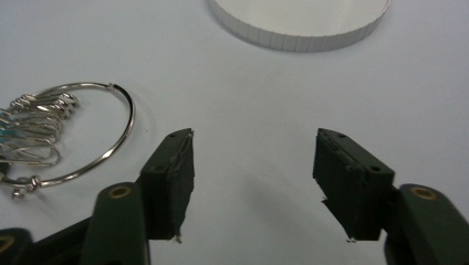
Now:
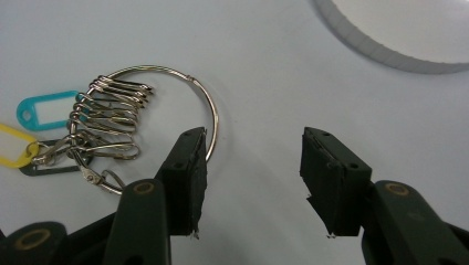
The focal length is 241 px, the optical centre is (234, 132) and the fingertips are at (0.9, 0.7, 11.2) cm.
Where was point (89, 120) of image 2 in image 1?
[7, 133]
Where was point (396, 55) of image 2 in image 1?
[301, 39]
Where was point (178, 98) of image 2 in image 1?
[101, 106]
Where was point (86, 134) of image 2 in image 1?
[2, 146]
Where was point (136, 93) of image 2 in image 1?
[58, 101]
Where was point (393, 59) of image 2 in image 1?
[300, 43]
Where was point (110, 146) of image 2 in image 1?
[29, 155]
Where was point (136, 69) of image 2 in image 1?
[59, 87]
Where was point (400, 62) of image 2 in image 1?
[307, 44]
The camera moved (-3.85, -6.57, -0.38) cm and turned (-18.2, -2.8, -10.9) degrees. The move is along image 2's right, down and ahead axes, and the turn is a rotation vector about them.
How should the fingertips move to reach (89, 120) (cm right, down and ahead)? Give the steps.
In image 1: (7, 133)
Lens distortion: small
Without the rotation = (7, 133) rotated by (18.2, 2.8, 10.9) degrees = (23, 11)
Shift in y = 11 - 120 = -109 px
Pixels from centre = 11 - 132 = -121 px
Depth = (focal length * move down - pixels from centre * move ahead) / shift = (241 * (-6.57) - (-121) * (-0.38)) / (-109) = (-1583.37 - 45.98) / (-109) = -1629.35 / (-109) = 14.9 cm
Right of the camera = (x - centre x) * depth / focal length = (89 - 234) * 14.9 / 241 = -9.0 cm
Down from the camera = (y - centre y) * depth / focal length = (120 - 132) * 14.9 / 241 = -0.7 cm
From the fingertips = (right, down, depth) - fingertips = (-9.0, -0.7, 14.9) - (0.9, 0.7, 11.2) = (-9.9, -1.4, 3.7) cm
Is that point where the fingertips would close? no
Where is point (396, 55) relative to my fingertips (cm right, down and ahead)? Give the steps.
In image 1: (301, 39)
Lens distortion: small
Without the rotation = (301, 39) rotated by (18.2, 2.8, 10.9) degrees = (357, -47)
Shift in y = -47 - 55 = -102 px
Pixels from centre = -47 - 132 = -179 px
Depth = (focal length * move down - pixels from centre * move ahead) / shift = (241 * (-6.57) - (-179) * (-0.38)) / (-102) = (-1583.37 - 68.02) / (-102) = -1651.39 / (-102) = 16.2 cm
Right of the camera = (x - centre x) * depth / focal length = (396 - 234) * 16.2 / 241 = 10.9 cm
Down from the camera = (y - centre y) * depth / focal length = (55 - 132) * 16.2 / 241 = -5.2 cm
From the fingertips = (right, down, depth) - fingertips = (10.9, -5.2, 16.2) - (0.9, 0.7, 11.2) = (10.0, -5.9, 5.0) cm
Is that point where the fingertips would close? no
